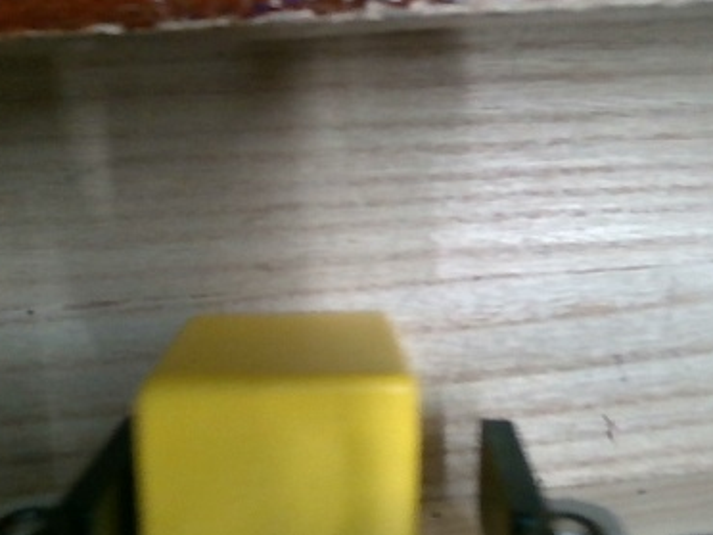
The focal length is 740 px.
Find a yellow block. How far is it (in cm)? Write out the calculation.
Pixel: (278, 420)
Opposite edges: (137, 478), (419, 474)
Size in the image = √((419 − 137)² + (478 − 474)²) = 282 px
Actual size ≈ 4.9 cm
Distance = focal length × actual size / size in the image = 740 × 4.9 / 282 = 12.9 cm
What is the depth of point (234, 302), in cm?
17.5
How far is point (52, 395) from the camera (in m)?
0.172
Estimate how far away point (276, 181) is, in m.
0.174
